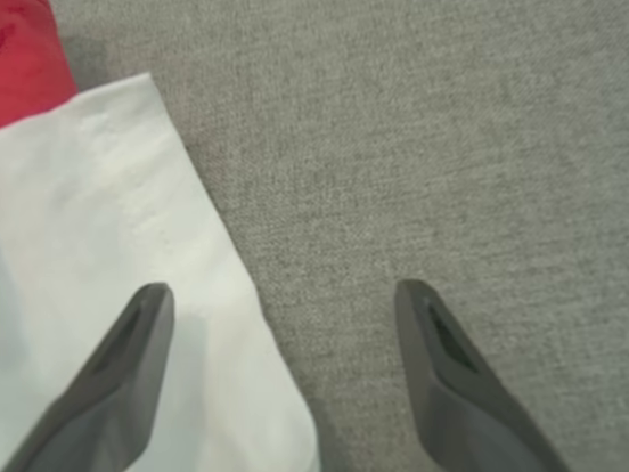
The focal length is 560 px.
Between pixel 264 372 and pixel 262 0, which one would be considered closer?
pixel 264 372

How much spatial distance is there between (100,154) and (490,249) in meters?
0.084

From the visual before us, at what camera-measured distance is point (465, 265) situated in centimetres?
10.6

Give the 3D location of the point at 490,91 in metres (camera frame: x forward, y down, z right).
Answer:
(0.124, -0.031, 0.037)

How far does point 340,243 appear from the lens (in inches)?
4.43

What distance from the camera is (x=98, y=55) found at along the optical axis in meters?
0.155

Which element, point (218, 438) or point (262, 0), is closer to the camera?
point (218, 438)

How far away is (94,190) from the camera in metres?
0.118

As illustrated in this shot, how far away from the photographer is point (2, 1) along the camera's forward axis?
11.7 cm

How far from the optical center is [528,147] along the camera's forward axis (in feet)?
0.380

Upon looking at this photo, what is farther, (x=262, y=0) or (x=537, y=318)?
(x=262, y=0)

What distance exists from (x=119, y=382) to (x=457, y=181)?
0.244 feet

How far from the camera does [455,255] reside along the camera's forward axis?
107mm

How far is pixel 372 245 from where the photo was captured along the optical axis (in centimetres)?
11.1

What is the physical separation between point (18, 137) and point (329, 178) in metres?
0.069

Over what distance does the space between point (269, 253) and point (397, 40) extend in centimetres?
6.1

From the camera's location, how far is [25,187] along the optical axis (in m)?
0.116

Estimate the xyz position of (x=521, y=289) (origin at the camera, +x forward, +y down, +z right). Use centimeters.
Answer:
(10.3, 0.9, 3.6)

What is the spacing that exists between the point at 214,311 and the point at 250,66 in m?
0.065

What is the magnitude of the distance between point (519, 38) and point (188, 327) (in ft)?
0.314

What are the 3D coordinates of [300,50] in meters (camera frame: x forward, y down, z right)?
(0.140, -0.046, -0.003)
